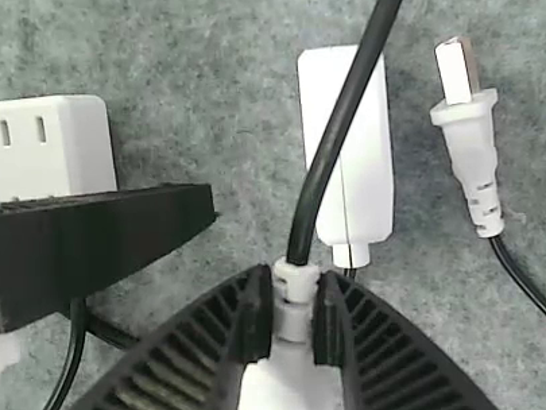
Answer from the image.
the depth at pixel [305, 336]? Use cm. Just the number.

12.9

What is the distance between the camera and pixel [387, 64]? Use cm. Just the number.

17.1

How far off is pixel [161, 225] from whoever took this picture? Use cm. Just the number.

14.7

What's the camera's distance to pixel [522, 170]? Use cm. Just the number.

16.3

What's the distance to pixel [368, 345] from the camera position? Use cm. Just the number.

10.5

